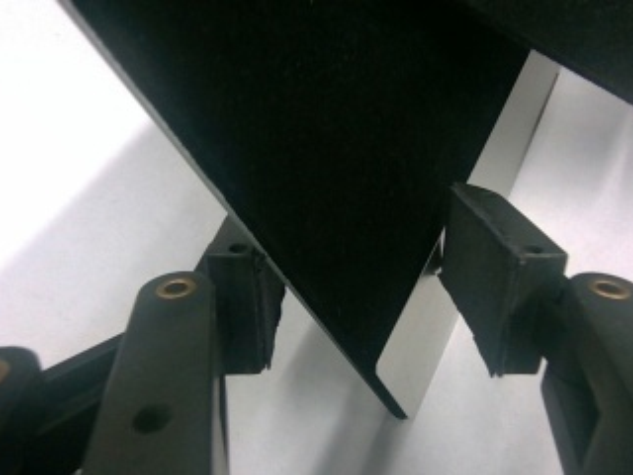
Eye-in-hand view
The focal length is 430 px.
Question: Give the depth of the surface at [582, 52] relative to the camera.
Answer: That's 96 millimetres.

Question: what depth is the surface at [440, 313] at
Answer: Roughly 106 millimetres.

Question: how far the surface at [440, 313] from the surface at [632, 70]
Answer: It's about 77 millimetres.

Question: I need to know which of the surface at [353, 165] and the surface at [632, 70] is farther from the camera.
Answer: That's the surface at [632, 70].

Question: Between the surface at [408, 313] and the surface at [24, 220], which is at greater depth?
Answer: the surface at [24, 220]

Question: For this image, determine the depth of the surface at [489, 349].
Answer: Roughly 80 millimetres.

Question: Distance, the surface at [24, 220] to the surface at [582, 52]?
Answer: Approximately 171 millimetres.

